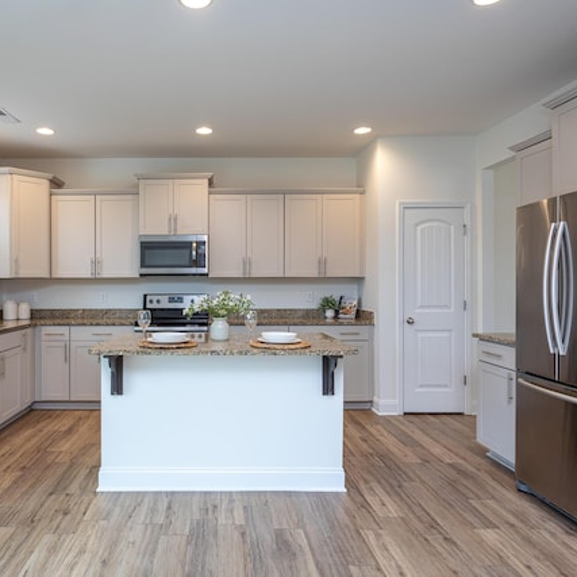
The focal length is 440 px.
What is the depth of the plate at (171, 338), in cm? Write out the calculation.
Edge pixels: (147, 339), (190, 339)
Real size ~ 25.8 cm
Size in the image = 190 - 147 = 43 px
Depth = focal length * real size / size in the image = 440 * 25.8 / 43 = 264.0 cm
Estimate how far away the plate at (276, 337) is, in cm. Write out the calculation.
Edge pixels: (257, 338), (299, 339)
Real size ~ 25.3 cm
Size in the image = sqrt((299 - 257)**2 + (339 - 338)**2) = 42 px
Depth = focal length * real size / size in the image = 440 * 25.3 / 42 = 265.0 cm
